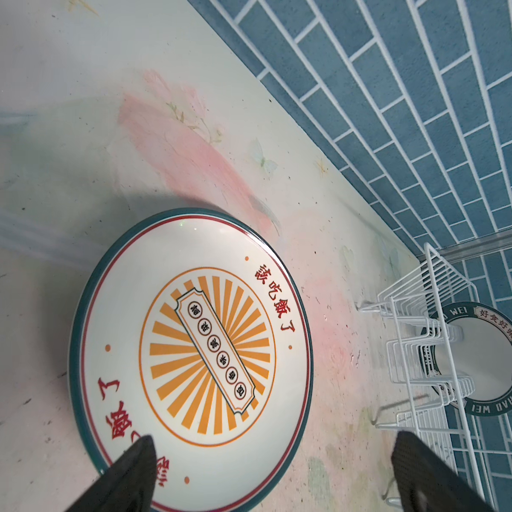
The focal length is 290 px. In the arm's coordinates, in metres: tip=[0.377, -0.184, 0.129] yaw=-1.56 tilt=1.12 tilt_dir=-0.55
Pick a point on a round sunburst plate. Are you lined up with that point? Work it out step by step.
Round sunburst plate: at (195, 354)
Going straight down, the gripper lands at: (125, 432)
Error right in the picture: about 0.046 m
Error up in the picture: about 0.047 m
Picture right, in the arm's axes = (cos(yaw), sin(yaw)) = (cos(-1.56), sin(-1.56)) = (0.011, -1.000)
Picture up, in the arm's axes = (-sin(yaw), cos(yaw)) = (1.000, 0.011)
Move = error right * picture right + error up * picture up = 0.046 * (0.011, -1.000) + 0.047 * (1.000, 0.011) = (0.048, -0.045) m
Target = tip + move = (0.377, -0.184) + (0.048, -0.045) = (0.425, -0.229) m
Distance to move = sqrt(0.048^2 + (-0.045)^2) = 0.066 m
Lined up (within 0.02 m)? 0.066 >= 0.02, so no
